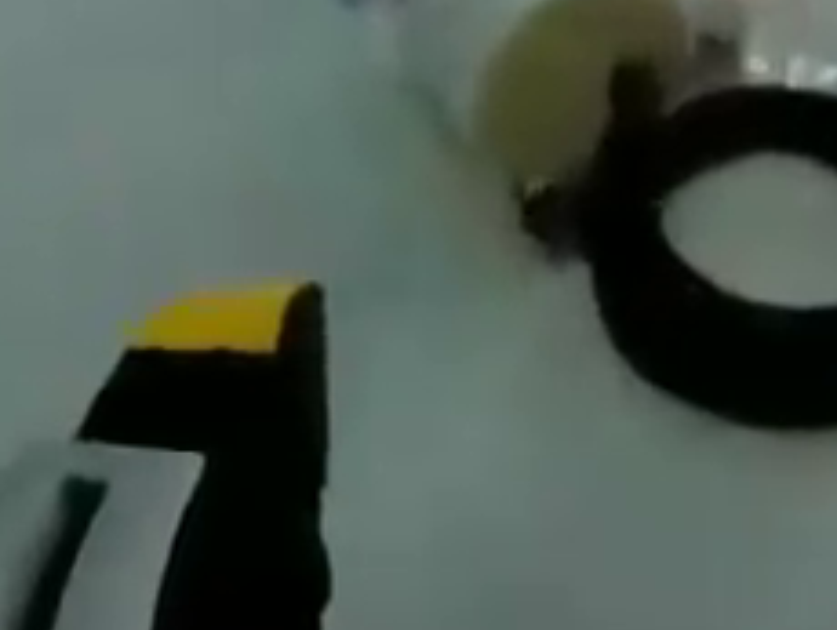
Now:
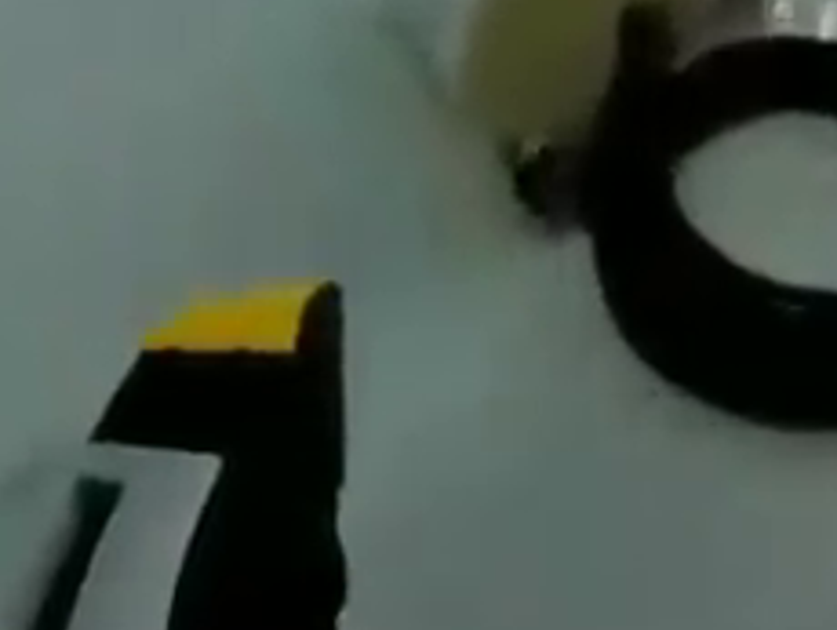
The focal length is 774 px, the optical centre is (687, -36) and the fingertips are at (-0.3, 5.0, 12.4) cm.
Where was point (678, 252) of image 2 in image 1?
[665, 277]
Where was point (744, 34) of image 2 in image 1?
[724, 84]
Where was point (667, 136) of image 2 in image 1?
[655, 176]
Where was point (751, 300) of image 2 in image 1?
[731, 317]
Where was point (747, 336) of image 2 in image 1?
[730, 350]
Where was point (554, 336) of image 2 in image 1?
[557, 356]
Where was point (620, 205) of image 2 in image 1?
[613, 239]
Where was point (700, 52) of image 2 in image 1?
[685, 100]
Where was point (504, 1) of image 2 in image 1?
[509, 65]
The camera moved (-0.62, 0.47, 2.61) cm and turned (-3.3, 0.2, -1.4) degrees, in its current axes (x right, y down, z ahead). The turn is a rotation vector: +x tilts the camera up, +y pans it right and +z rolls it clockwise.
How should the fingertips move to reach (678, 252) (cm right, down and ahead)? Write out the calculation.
Same point in image 1: (665, 277)
Lens distortion: too large to triangulate
Depth by eye ≈ 16.3 cm
Right of the camera ≈ -0.2 cm
Down from the camera ≈ 6.4 cm
Offset = (right, down, depth) - fingertips = (-0.2, 6.4, 16.3) - (-0.3, 5.0, 12.4) = (0.1, 1.4, 3.9) cm
If I closed now, would that point be between the fingertips? no
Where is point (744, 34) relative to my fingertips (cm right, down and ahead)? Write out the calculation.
Same point in image 1: (724, 84)
Lens distortion: small
Without the rotation = (724, 84) rotated by (3.3, -0.2, 1.4) degrees = (719, 40)
Disparity in x = 719 - 744 = -25 px
Pixels from centre = 719 - 687 = 32 px
Depth = (focal length * move right - pixels from centre * move ahead) / disparity = (774 * (-0.62) - 32 * 2.61) / (-25) = (-479.88 - 83.52) / (-25) = -563.4 / (-25) = 22.5 cm
Right of the camera = (x - centre x) * depth / focal length = (744 - 687) * 22.5 / 774 = 1.7 cm
Down from the camera = (y - centre y) * depth / focal length = (34 - (-36)) * 22.5 / 774 = 2.0 cm
Offset = (right, down, depth) - fingertips = (1.7, 2.0, 22.5) - (-0.3, 5.0, 12.4) = (2.0, -3.0, 10.1) cm
If I closed now, would that point be between the fingertips? no
